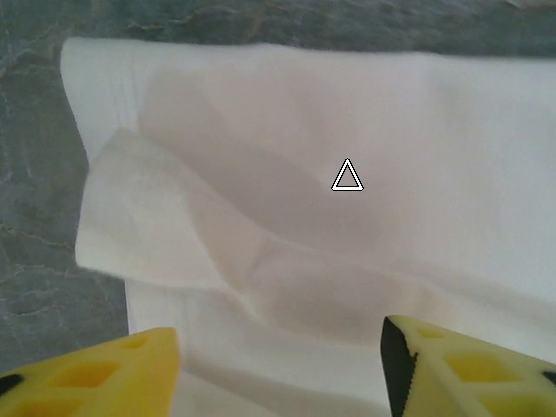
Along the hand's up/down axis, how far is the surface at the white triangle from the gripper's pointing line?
Up: 3.3 centimeters
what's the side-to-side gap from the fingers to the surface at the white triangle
Right: 2.3 centimeters
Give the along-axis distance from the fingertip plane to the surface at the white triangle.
3.8 centimeters
